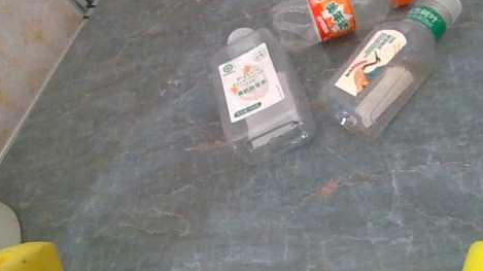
(1) Which image half, left or right, should the arm drop a lid in so it is on the other side from the orange-label bottle at [331, 6]?
Solution: left
(2) Swinging the camera left or right: which one points it more away from the orange-label bottle at [331, 6]?
Solution: left
